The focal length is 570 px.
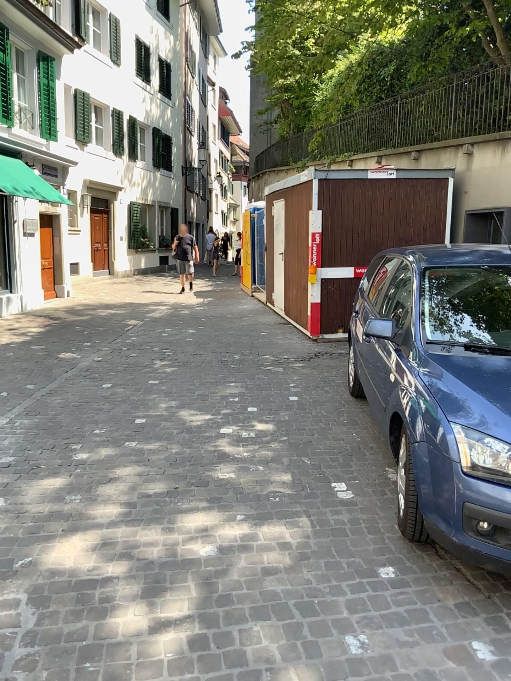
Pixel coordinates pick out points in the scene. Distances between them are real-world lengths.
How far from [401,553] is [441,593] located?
32 cm

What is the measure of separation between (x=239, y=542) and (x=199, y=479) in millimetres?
846

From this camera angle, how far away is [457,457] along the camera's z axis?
2.37 m

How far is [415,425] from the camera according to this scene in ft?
8.38

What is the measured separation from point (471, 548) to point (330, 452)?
1777 millimetres

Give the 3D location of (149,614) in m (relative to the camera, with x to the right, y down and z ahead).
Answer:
(-0.44, 1.14, 2.33)

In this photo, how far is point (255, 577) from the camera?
2580mm

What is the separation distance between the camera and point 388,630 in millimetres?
2254

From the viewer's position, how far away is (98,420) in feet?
15.9

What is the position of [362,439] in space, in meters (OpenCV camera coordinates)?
(0.81, 0.77, 4.36)

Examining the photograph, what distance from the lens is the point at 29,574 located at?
8.60 ft

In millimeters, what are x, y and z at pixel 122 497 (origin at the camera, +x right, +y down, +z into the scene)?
(-803, 952, 3391)

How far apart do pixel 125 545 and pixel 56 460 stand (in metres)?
1.38

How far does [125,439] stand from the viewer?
14.5ft

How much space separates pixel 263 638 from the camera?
2201 mm

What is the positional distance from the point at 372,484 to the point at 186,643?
173cm

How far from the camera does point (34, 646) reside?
7.10 feet
